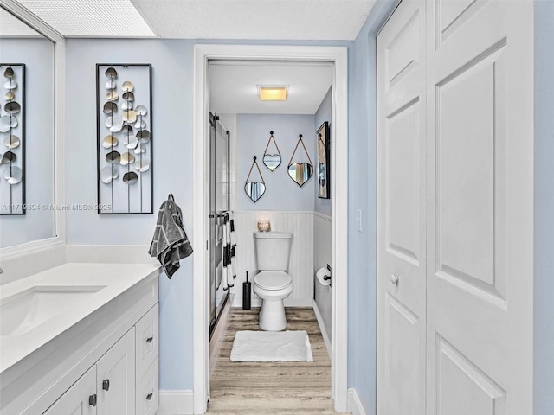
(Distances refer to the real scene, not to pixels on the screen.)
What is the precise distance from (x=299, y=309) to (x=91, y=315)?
3066 mm

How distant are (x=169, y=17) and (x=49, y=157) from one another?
1.00 meters

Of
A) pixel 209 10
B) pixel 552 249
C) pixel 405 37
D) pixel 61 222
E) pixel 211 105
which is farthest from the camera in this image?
pixel 211 105

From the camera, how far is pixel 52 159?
204 cm

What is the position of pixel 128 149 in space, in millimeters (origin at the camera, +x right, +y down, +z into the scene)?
(-854, -336, 2109)

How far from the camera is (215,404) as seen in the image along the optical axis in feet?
7.39

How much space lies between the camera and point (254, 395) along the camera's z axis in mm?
2367

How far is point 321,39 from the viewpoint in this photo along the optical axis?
212 cm

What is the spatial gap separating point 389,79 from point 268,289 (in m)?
2.26

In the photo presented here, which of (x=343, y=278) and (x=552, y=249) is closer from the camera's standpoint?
(x=552, y=249)

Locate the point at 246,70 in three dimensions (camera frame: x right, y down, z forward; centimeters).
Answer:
(-23, -105, 280)

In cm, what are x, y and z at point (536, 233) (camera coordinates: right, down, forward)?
(53, 5, 75)

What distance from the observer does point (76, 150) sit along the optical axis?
211 centimetres

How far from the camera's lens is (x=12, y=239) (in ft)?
5.62

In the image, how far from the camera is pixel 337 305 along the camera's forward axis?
2184 millimetres

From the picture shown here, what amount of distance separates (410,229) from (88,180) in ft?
5.79

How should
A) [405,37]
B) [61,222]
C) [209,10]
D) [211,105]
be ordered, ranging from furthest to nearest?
[211,105] > [61,222] > [209,10] > [405,37]

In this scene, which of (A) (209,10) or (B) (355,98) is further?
(B) (355,98)

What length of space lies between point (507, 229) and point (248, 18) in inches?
61.6

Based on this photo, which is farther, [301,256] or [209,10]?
[301,256]

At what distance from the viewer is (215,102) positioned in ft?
12.1

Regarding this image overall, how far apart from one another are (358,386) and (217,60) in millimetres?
2059

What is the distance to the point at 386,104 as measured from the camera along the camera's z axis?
1694 mm
